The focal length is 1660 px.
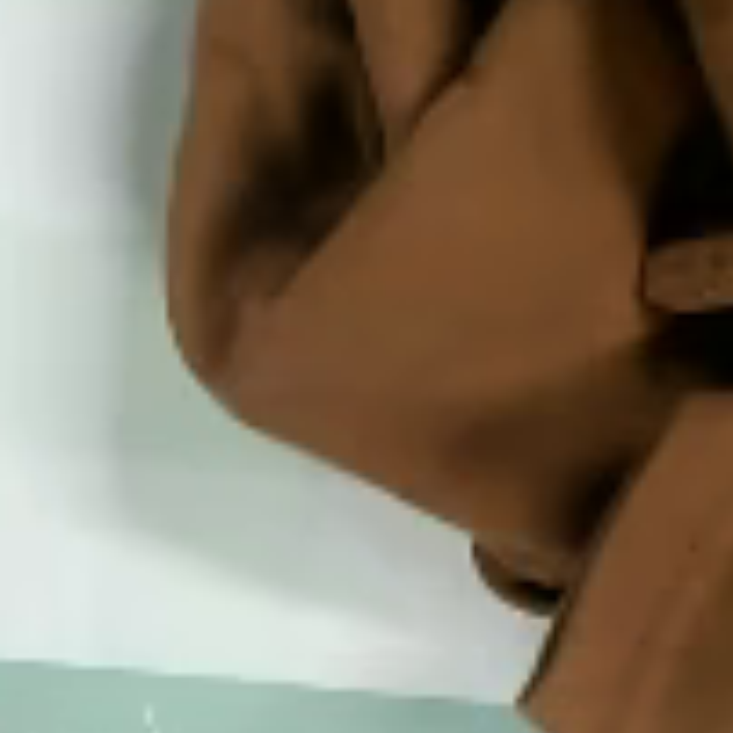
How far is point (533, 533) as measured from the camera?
0.293 metres

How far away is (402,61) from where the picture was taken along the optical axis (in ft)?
0.902

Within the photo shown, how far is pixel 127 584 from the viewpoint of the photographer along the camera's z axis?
12.27 inches

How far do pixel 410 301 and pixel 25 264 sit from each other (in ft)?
0.237

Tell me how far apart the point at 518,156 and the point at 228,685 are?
114 millimetres

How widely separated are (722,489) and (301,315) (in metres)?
0.072

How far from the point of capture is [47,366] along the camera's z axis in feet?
0.995

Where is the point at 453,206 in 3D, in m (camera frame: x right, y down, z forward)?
(0.014, -0.026, 0.277)

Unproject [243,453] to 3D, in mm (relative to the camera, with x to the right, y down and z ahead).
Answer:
(-23, 16, 313)

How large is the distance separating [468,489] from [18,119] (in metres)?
0.103

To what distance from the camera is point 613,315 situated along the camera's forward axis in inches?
11.31

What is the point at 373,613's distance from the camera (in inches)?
12.56

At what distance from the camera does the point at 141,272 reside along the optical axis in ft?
0.997

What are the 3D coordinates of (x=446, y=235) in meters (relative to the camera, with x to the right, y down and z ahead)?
(0.013, -0.021, 0.278)

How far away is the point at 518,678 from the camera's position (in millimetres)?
327

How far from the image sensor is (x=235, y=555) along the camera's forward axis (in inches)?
12.38

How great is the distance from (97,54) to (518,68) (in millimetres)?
75

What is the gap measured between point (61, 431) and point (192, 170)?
58 mm
